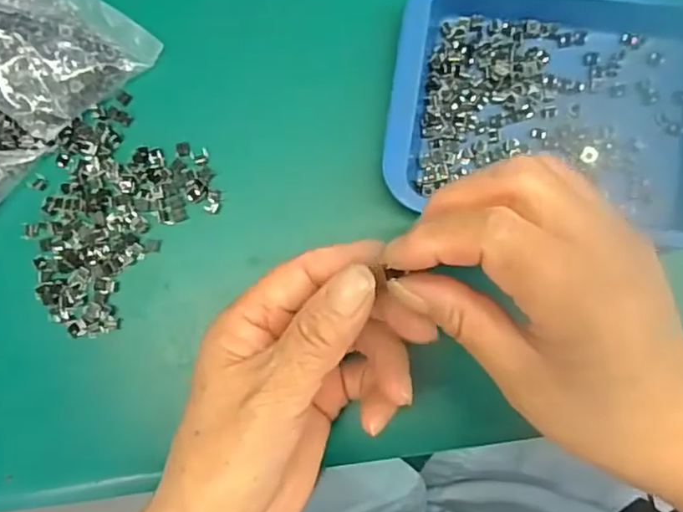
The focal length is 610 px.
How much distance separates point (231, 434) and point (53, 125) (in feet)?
0.650

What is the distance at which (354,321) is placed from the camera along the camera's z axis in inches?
8.50

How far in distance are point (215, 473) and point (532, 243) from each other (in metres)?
0.130

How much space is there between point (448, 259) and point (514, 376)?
4.6 centimetres

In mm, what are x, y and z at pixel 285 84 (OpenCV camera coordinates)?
(-39, -117, 418)

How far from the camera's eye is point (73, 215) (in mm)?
313

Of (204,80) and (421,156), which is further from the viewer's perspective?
(204,80)

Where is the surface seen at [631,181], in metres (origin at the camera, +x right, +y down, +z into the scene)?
(0.139, -0.036, 0.299)

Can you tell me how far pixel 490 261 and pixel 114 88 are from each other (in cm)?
23.0

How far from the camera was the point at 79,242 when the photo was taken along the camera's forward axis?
31.1cm

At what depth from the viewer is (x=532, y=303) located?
18.7 cm

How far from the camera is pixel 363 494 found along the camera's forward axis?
0.422 metres

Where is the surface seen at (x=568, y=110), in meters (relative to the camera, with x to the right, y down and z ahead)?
(0.111, -0.071, 0.305)

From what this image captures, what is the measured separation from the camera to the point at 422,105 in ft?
1.008

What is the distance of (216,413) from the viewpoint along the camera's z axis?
0.699ft

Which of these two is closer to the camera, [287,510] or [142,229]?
[287,510]

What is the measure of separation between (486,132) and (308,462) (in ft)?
0.583

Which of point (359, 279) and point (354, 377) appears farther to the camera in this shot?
point (354, 377)

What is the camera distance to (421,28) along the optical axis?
11.64 inches

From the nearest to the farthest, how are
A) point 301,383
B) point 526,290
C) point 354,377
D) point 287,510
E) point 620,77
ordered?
point 526,290 → point 301,383 → point 287,510 → point 354,377 → point 620,77

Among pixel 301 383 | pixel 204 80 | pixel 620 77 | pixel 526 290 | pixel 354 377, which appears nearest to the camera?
pixel 526 290

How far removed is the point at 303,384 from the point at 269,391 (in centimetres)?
1.2

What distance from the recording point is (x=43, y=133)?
30.9 centimetres
